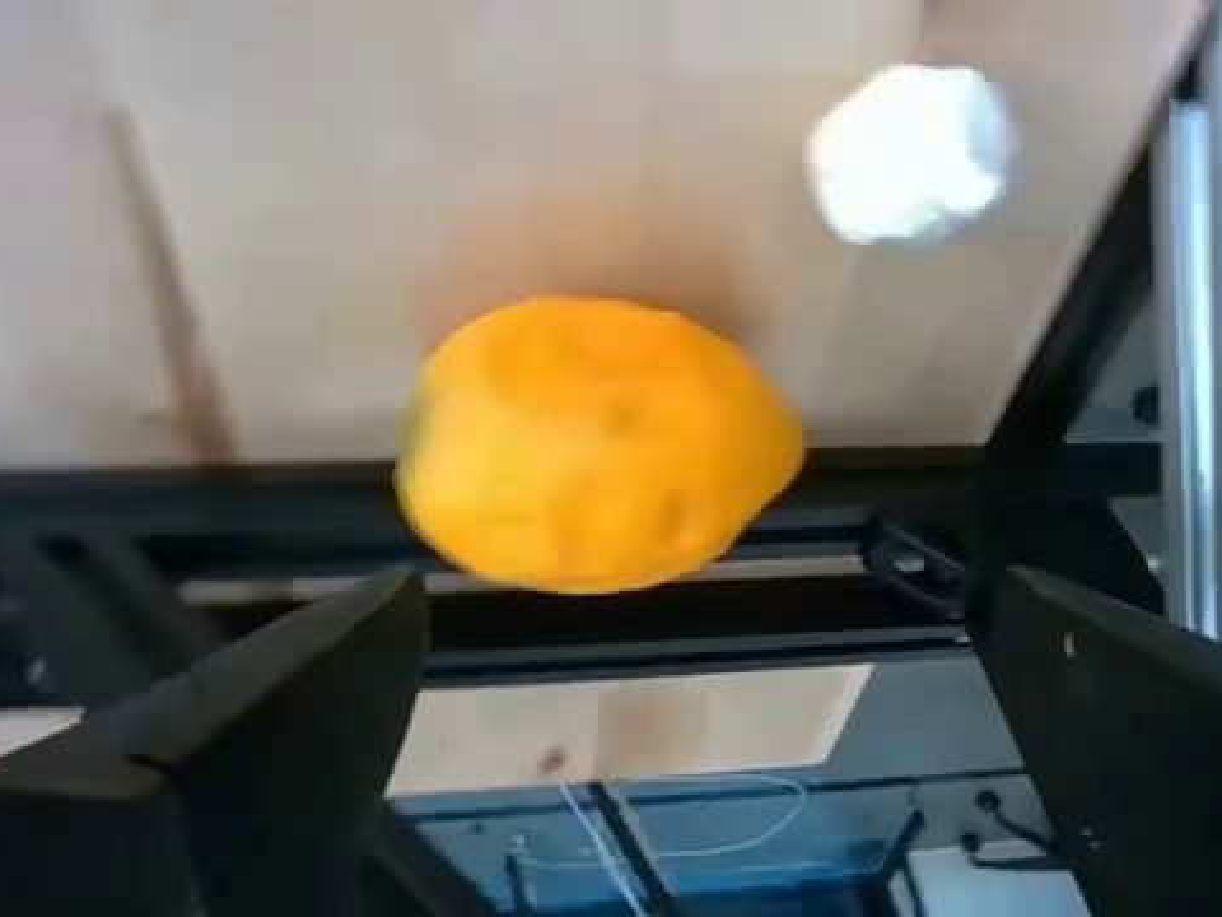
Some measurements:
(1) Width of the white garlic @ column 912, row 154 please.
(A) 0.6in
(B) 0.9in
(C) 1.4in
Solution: (C)
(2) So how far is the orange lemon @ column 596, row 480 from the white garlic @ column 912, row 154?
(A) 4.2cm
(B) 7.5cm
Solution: (B)
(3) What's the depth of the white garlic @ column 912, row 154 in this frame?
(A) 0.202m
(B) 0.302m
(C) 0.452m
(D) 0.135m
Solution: (D)
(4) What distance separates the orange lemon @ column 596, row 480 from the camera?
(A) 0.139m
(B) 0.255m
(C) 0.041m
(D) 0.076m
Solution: (A)
